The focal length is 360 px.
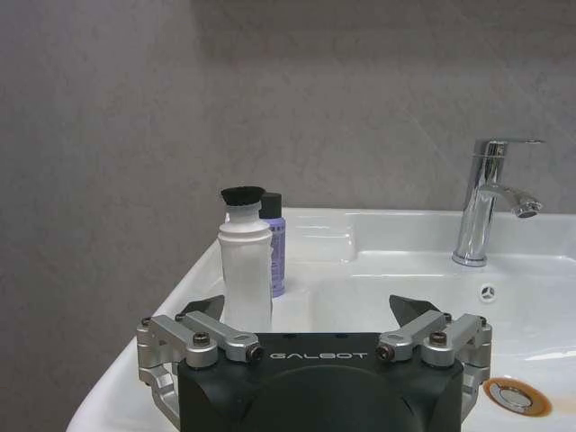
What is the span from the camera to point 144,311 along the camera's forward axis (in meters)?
0.693

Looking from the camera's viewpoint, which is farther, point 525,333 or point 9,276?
point 9,276

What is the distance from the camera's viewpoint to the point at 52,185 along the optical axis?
25.33 inches

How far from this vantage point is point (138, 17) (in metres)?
0.574

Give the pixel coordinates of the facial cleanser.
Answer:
(244, 270)

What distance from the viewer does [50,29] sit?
0.585 metres

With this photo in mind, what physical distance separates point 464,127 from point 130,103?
1.866 feet

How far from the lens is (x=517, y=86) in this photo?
0.569 metres

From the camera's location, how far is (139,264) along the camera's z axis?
2.198 ft

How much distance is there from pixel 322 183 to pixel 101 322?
1.701 feet

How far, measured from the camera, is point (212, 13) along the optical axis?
56.6cm

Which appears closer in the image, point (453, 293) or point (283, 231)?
point (283, 231)

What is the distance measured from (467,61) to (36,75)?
0.722 meters

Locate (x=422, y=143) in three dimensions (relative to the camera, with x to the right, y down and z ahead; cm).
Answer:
(22.6, -12.9, 59.5)

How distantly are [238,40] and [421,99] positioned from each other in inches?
12.38

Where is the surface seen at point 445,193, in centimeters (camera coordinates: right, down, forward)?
(27.2, -4.7, 61.2)

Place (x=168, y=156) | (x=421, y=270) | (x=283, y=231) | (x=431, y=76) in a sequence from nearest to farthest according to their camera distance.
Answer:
(x=283, y=231)
(x=421, y=270)
(x=431, y=76)
(x=168, y=156)

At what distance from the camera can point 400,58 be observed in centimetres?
56.7
